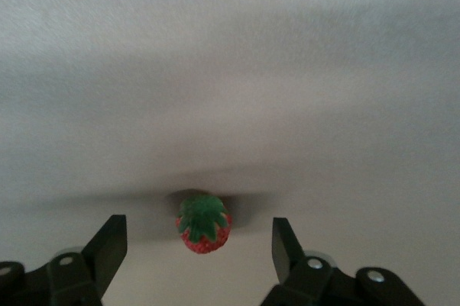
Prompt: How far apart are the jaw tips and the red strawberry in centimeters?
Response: 1.5 centimeters.

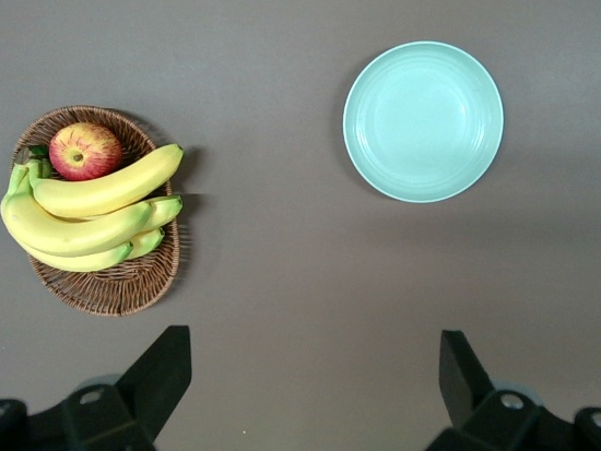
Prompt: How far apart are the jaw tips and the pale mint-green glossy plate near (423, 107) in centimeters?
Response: 43.0 centimeters.

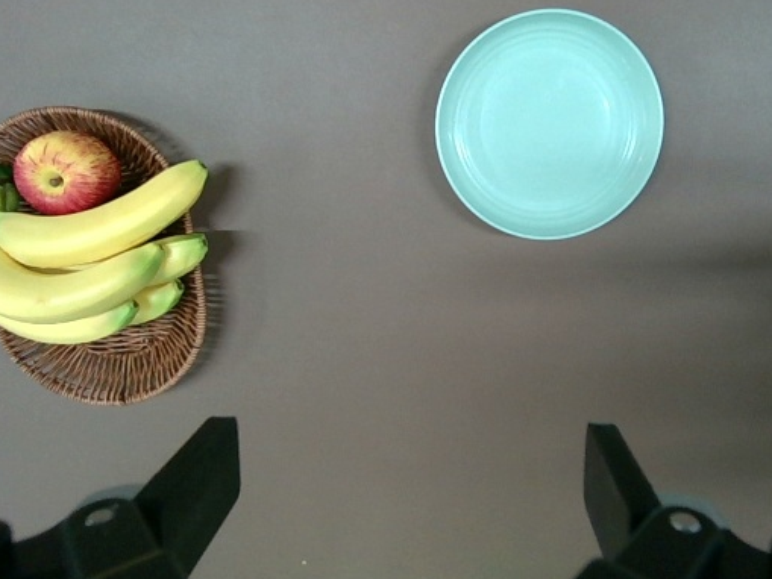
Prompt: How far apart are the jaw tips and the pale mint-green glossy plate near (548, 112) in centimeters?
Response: 41.5 centimeters.

